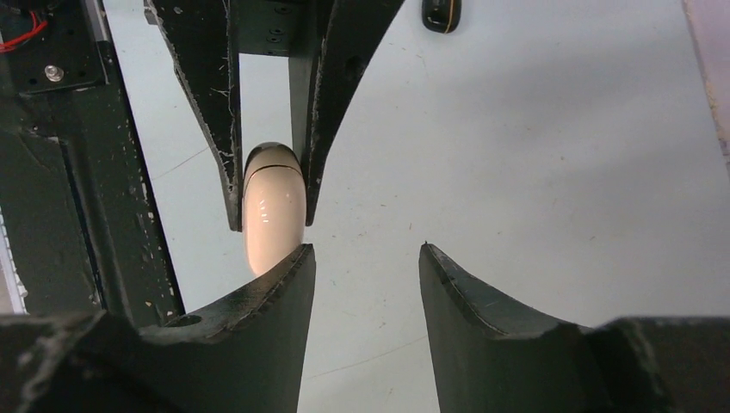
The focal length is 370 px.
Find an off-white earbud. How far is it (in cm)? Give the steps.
Pixel: (275, 195)
Edge pixels: (243, 209), (305, 209)
Size in pixels = 305 − 243 = 62 px
Actual size ≈ 2.2 cm
Depth = focal length × actual size / size in pixels = 370 × 2.2 / 62 = 13.1 cm
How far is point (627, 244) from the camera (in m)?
0.463
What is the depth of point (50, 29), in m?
0.339
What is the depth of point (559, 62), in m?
0.458
